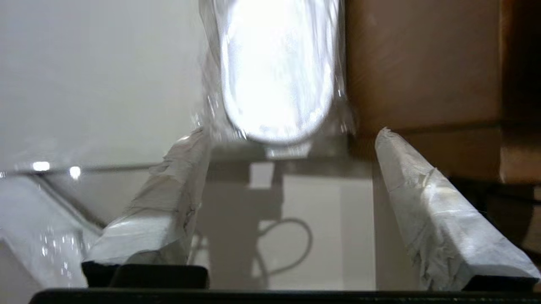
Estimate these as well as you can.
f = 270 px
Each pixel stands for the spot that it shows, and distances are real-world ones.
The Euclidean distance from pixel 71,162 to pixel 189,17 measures 285 mm.
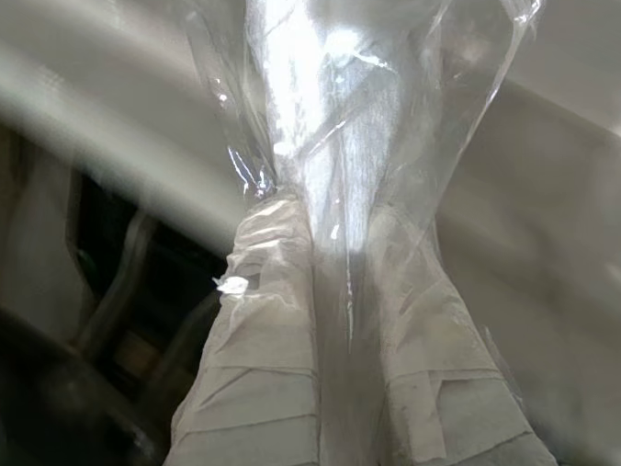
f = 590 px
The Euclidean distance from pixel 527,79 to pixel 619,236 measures 99 mm.
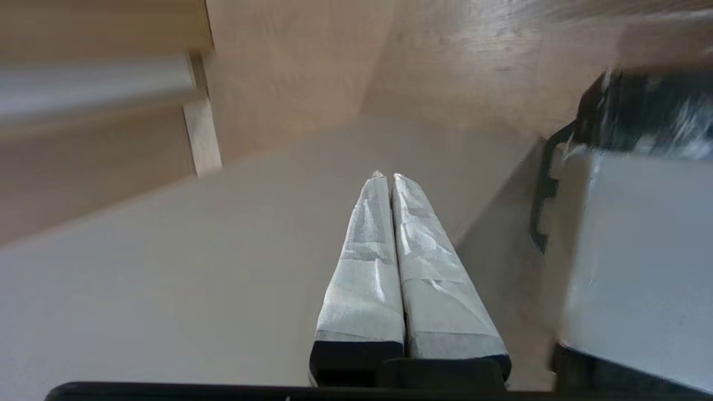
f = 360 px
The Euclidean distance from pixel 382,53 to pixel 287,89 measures 432 mm.
